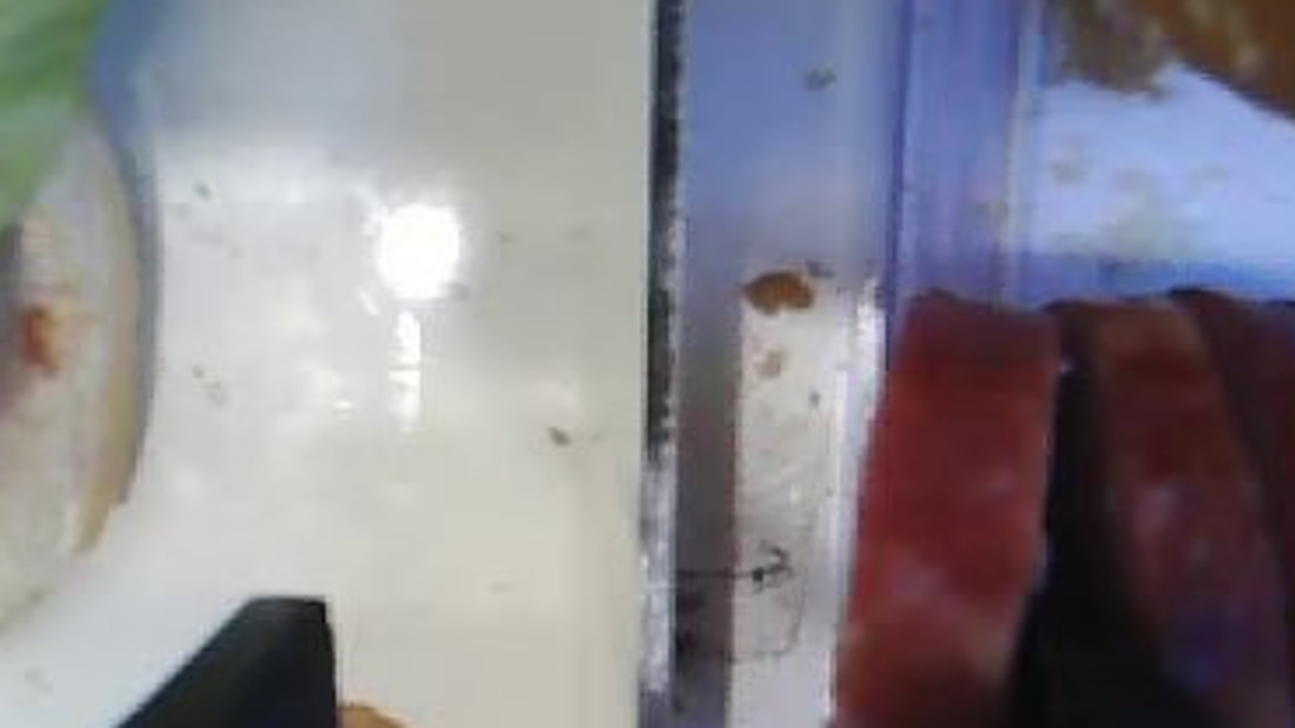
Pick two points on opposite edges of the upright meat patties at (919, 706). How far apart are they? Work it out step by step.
Physical span ≈ 1.1 cm
Endpoints: (838, 696), (1001, 717)
Span in pixels = √((1001 - 838)² + (717 - 696)²) = 164 px
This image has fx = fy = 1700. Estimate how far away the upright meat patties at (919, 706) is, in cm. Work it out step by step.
Distance = focal length · physical span / span in pixels = 1700 · 1.1 / 164 = 11.4 cm
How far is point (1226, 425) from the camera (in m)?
0.121
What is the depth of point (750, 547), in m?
0.181
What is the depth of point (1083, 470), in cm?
12.3
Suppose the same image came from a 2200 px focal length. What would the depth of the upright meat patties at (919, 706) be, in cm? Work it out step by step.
Distance = focal length · physical span / span in pixels = 2200 · 1.1 / 164 = 14.8 cm
